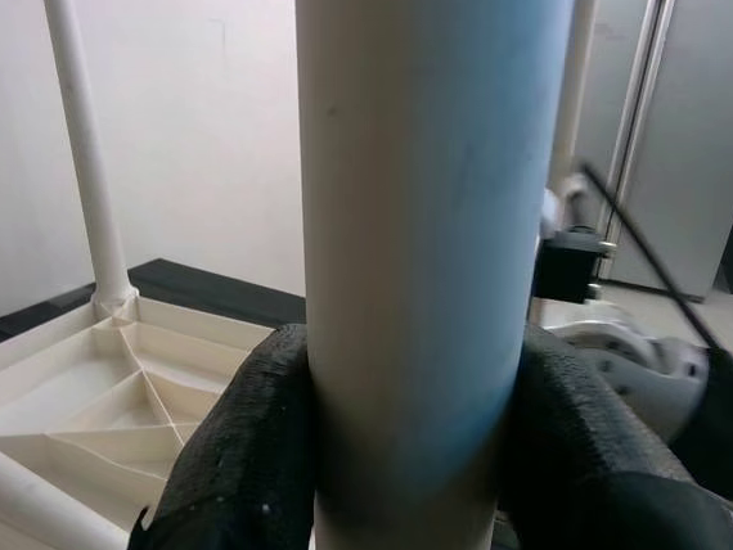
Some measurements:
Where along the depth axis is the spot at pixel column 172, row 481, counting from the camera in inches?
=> 2.4 inches.
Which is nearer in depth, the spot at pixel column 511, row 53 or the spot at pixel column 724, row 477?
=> The spot at pixel column 511, row 53.
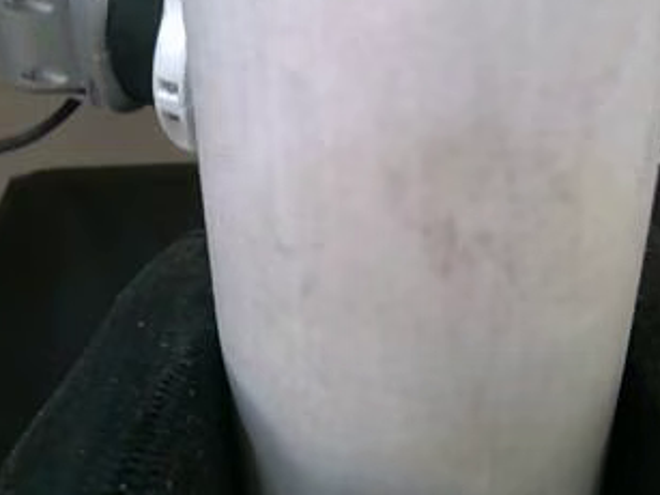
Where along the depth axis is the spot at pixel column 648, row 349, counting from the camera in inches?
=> 2.7 inches.
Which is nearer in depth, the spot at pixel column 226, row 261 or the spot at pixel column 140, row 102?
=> The spot at pixel column 226, row 261.
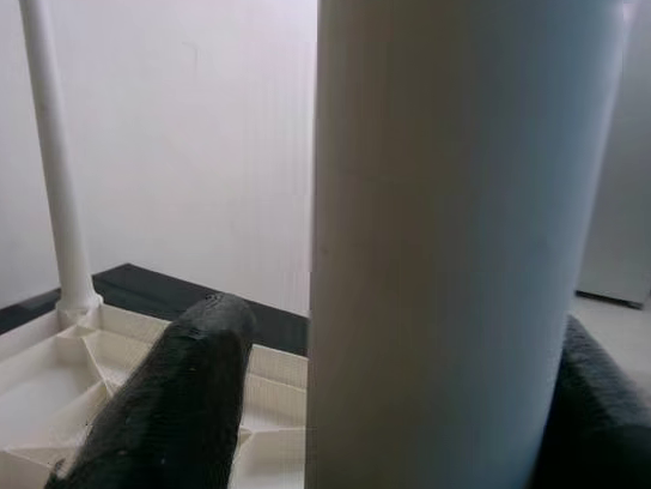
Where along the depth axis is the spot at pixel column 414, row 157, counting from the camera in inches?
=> 2.1 inches.
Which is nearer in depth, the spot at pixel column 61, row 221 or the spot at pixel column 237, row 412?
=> The spot at pixel column 237, row 412.
